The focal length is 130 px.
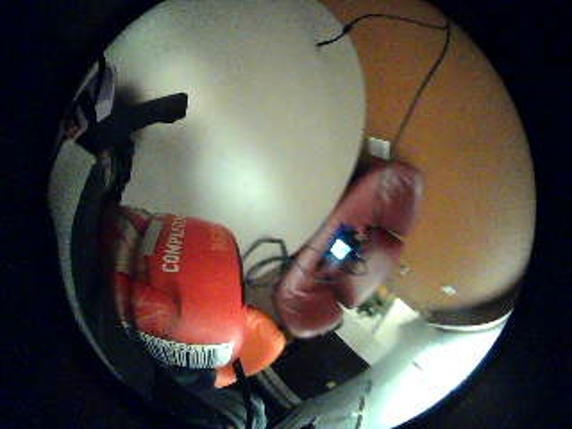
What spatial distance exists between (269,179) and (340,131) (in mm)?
261

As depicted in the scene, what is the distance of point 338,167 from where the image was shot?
0.419 m

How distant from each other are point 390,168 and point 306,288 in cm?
64.8

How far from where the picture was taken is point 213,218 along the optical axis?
0.810 ft

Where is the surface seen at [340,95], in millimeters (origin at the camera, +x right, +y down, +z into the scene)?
(138, -306, 288)

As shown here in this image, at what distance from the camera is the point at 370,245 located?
55.6 centimetres

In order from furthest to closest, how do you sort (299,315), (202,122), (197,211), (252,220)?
(299,315) → (252,220) → (197,211) → (202,122)

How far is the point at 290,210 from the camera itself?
37.0 centimetres

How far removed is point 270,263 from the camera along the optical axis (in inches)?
16.64

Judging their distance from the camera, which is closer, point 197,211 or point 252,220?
point 197,211

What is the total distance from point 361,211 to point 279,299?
509 millimetres

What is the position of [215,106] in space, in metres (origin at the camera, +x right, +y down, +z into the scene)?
(-0.116, -0.156, 0.159)

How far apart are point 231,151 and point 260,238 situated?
227mm

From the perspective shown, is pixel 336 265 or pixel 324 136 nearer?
pixel 324 136

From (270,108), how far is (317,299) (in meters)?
0.709

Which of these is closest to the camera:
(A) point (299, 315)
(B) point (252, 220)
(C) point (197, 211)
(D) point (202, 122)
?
(D) point (202, 122)

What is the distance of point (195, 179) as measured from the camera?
0.196 m

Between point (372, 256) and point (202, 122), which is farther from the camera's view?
point (372, 256)

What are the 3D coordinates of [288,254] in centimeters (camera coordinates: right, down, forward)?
(-0.6, 17.0, 46.0)

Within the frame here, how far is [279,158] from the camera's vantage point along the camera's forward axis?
0.282m

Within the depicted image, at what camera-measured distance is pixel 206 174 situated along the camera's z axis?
204 mm

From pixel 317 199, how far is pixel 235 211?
252 mm

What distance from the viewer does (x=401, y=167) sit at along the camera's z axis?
47.3cm
